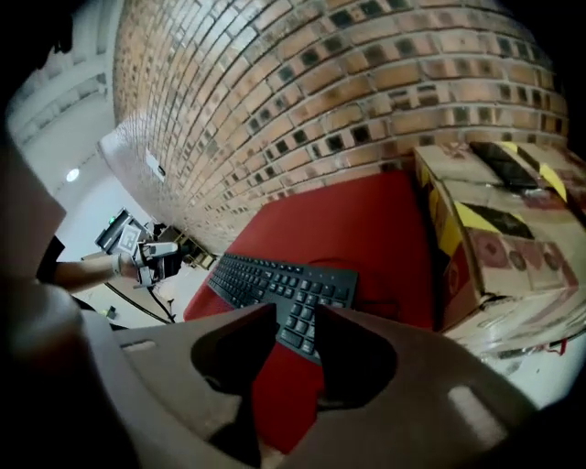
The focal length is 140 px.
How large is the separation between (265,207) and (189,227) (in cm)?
195.1

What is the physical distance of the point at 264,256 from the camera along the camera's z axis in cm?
37.5

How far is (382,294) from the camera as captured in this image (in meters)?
0.16

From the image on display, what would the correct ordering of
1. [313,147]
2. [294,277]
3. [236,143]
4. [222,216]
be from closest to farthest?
[294,277] < [313,147] < [236,143] < [222,216]

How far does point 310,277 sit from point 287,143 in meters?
0.43

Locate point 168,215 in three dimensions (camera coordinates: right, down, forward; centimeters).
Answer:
(-234.8, -39.7, 208.2)

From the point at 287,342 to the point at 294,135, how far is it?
51.7cm

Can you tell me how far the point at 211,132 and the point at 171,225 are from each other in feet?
10.43

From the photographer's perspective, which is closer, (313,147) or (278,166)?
(313,147)

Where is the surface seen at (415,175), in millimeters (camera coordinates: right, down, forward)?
(327, -164, 280)

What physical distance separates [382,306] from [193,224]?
214.9cm

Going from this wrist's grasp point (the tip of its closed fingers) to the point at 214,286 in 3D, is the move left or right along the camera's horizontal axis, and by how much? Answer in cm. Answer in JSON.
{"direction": "left", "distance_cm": 22.2}

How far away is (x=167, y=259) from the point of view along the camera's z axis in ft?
0.91

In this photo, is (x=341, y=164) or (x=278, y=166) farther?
(x=278, y=166)

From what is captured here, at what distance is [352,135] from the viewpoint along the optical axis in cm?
31.6

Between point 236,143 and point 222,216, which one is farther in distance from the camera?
point 222,216

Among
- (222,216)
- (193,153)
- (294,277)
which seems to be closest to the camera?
(294,277)

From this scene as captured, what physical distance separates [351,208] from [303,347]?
305 mm

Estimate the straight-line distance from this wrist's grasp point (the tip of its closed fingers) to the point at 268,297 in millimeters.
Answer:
144

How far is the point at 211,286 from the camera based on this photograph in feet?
1.23

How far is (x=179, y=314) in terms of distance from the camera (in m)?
1.81

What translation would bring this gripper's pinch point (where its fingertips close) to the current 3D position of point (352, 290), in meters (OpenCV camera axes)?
(0.087, 0.019, 0.061)

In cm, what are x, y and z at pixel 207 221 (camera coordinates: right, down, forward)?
(-89.2, -16.1, 130.1)

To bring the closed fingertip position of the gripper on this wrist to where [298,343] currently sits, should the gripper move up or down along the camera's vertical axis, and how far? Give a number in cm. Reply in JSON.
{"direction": "down", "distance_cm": 8.6}

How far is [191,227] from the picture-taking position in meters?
1.83

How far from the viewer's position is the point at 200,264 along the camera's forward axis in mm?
2458

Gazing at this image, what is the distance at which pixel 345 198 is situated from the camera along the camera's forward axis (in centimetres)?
36.6
